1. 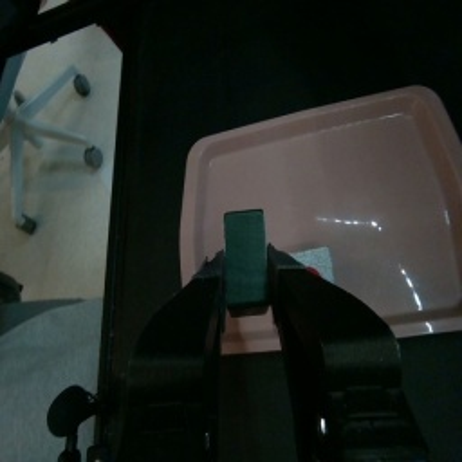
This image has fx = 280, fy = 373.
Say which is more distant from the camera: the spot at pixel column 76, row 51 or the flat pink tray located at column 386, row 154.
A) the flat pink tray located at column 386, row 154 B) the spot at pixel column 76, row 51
B

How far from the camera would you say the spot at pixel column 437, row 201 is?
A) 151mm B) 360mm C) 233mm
C

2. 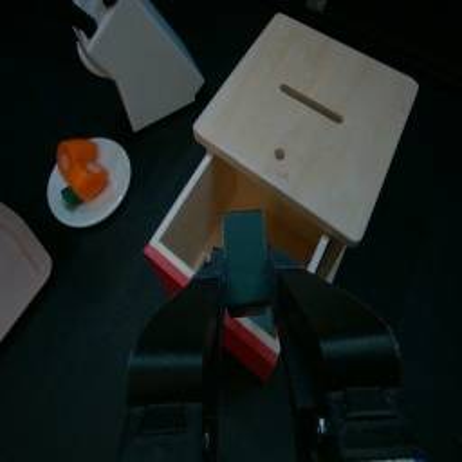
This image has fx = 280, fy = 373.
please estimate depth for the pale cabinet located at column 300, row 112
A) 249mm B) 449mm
A

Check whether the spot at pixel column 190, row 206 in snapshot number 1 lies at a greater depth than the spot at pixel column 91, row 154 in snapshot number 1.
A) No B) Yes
A

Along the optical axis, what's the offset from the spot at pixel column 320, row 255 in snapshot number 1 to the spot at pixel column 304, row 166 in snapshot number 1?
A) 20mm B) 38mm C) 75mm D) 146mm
B

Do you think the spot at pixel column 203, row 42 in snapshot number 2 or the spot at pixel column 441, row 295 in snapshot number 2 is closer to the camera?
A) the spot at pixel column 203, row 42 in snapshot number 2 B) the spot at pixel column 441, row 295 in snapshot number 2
B

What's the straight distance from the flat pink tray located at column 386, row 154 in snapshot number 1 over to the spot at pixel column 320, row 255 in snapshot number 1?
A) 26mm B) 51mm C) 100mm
C

